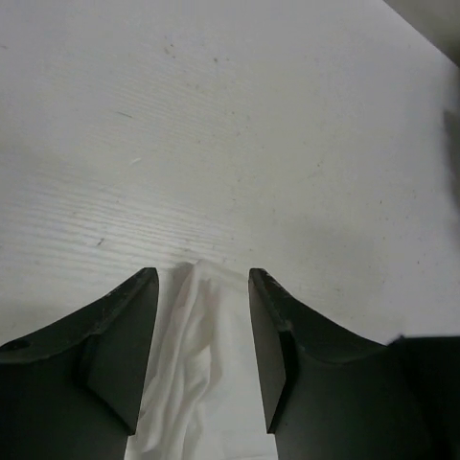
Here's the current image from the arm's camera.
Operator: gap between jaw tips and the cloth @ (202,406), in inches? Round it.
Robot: roughly 5 in
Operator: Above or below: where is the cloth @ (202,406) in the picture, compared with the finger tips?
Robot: below
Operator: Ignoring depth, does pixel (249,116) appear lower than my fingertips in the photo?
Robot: no
